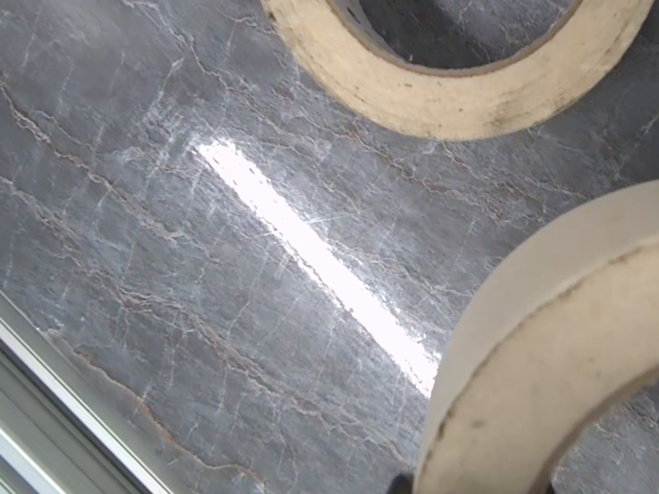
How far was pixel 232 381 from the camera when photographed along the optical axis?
22.0cm

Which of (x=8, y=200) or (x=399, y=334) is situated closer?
(x=399, y=334)

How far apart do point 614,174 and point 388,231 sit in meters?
0.081

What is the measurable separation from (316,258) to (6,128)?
125 mm

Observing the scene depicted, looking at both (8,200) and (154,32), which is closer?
(154,32)

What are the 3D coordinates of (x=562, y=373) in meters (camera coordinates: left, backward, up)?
(-0.033, -0.070, -0.017)

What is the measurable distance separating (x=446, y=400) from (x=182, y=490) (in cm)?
18.5

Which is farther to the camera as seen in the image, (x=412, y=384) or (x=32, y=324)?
(x=32, y=324)

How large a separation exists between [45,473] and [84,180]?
114 millimetres

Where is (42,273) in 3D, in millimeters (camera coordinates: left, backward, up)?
(105, -237, -8)

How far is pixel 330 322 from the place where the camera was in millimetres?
202

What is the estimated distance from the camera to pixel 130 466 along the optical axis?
9.57 inches

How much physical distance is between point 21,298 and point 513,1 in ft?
0.704

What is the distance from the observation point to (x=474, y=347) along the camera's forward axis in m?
0.081

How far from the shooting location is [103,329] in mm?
234

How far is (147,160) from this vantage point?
8.39 inches

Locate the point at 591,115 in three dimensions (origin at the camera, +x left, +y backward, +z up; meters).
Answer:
(-0.086, -0.156, 0.041)

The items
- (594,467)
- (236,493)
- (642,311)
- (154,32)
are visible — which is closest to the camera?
(642,311)

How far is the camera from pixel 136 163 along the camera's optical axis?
215mm

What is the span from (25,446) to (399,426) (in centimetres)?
15.4

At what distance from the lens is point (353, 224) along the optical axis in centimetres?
19.2

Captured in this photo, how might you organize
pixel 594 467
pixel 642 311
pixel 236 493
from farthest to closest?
pixel 236 493 → pixel 594 467 → pixel 642 311

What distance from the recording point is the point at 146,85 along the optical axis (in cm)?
20.7
